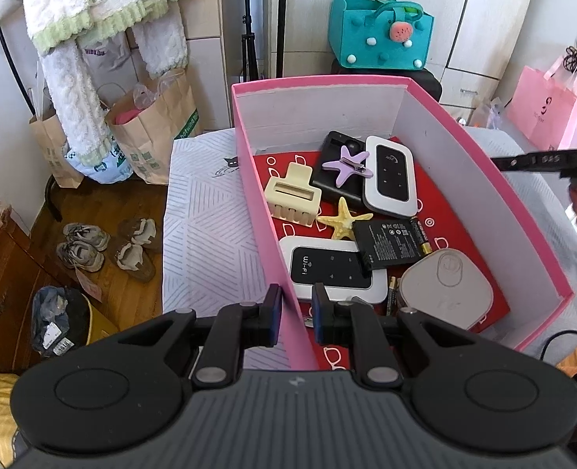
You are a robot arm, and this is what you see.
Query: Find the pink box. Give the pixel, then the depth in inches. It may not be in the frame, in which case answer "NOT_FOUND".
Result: (x=480, y=176), 8.9 inches
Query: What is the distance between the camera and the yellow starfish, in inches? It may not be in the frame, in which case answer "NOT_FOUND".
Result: The estimated depth of the yellow starfish from the camera is 10.8 inches.
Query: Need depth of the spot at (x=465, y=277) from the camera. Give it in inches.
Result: Judging by eye, the spot at (x=465, y=277) is 8.3 inches from the camera.
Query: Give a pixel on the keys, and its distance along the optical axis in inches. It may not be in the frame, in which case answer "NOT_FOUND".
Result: NOT_FOUND
